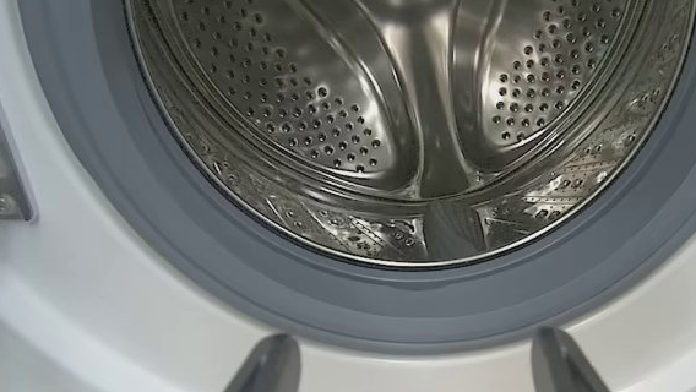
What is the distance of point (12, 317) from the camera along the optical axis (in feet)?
1.096

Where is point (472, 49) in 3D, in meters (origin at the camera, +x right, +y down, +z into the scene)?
(0.129, -0.149, 0.622)

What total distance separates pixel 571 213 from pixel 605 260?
0.147ft

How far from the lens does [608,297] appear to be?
1.079 ft

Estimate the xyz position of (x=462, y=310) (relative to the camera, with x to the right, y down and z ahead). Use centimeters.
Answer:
(6.9, 6.9, 35.0)

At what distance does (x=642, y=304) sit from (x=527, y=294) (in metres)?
0.068

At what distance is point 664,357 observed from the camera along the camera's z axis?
13.06 inches

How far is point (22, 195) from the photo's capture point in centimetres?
31.6

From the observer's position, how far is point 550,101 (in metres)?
0.624

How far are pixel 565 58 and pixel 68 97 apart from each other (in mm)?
476

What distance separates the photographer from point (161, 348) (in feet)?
1.185

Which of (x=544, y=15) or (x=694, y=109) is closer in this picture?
(x=694, y=109)

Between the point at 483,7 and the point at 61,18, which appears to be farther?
the point at 483,7

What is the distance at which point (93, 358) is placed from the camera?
13.83 inches

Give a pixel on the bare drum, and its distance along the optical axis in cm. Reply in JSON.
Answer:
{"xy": [411, 61], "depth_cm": 63.4}

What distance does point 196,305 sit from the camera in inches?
13.95

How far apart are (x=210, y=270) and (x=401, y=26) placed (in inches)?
14.91
